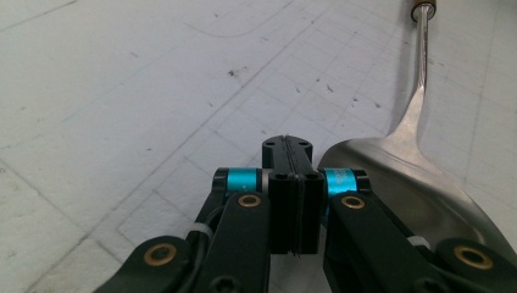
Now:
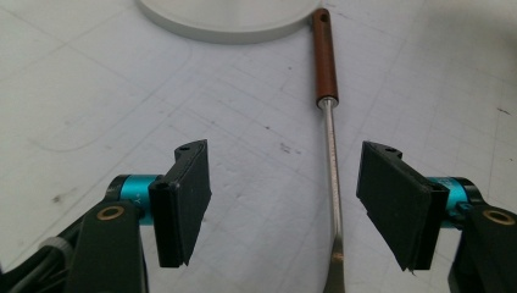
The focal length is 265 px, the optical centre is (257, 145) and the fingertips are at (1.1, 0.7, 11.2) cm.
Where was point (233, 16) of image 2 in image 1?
out of view
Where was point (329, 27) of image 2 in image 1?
out of view
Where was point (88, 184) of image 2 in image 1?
[257, 65]
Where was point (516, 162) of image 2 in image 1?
out of view
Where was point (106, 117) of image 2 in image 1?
[254, 16]
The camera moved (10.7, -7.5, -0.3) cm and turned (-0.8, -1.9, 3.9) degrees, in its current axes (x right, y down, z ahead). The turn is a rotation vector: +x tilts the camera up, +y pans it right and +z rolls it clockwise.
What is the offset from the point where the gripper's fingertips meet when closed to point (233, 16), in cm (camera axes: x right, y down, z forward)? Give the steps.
In image 1: out of view, so can't triangulate
Depth by eye ~ 25.0 cm
Right of the camera = (x - centre x) * depth / focal length = (233 - 257) * 25.0 / 265 = -2.3 cm
Down from the camera = (y - centre y) * depth / focal length = (16 - 145) * 25.0 / 265 = -12.2 cm
From the fingertips = (right, down, depth) - fingertips = (-2.3, -12.2, 25.0) - (1.1, 0.7, 11.2) = (-3.4, -12.9, 13.8) cm
If I closed now, would that point be between the fingertips? no
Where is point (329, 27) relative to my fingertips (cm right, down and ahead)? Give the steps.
In image 1: out of view, so can't triangulate
Depth by eye ~ 24.8 cm
Right of the camera = (x - centre x) * depth / focal length = (329 - 257) * 24.8 / 265 = 6.7 cm
Down from the camera = (y - centre y) * depth / focal length = (27 - 145) * 24.8 / 265 = -11.0 cm
From the fingertips = (right, down, depth) - fingertips = (6.7, -11.0, 24.8) - (1.1, 0.7, 11.2) = (5.6, -11.7, 13.6) cm
If I closed now, would that point be between the fingertips? no
